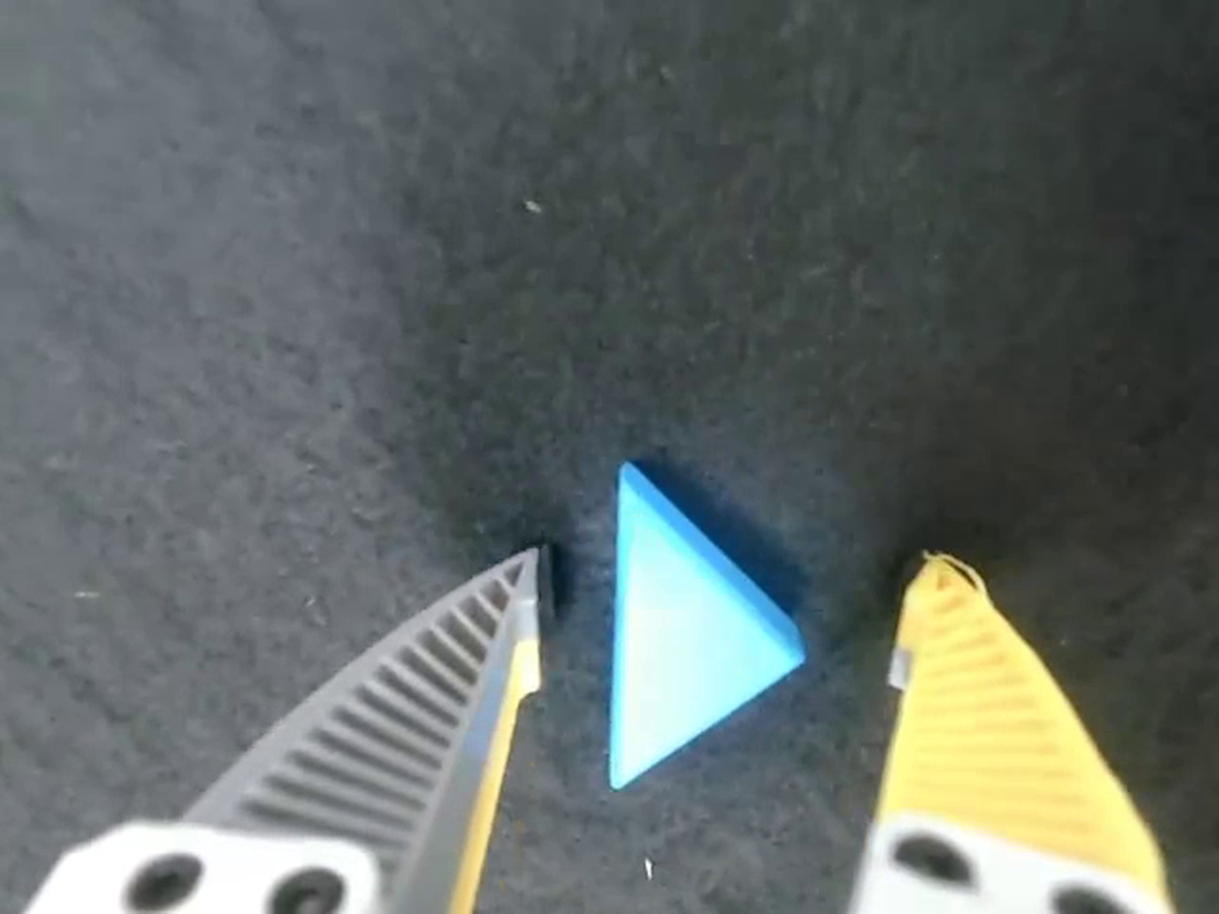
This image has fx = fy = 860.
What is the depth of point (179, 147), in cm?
8.8
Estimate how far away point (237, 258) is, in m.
0.09
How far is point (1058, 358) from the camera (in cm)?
9.8
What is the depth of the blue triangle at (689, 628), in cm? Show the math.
True size ≈ 2.5 cm
Endpoints: (614, 626), (800, 632)
Size in pixels = √((800 − 614)² + (632 − 626)²) = 186 px
Distance from the camera = focal length × true size / size in pixels = 860 × 2.5 / 186 = 11.6 cm
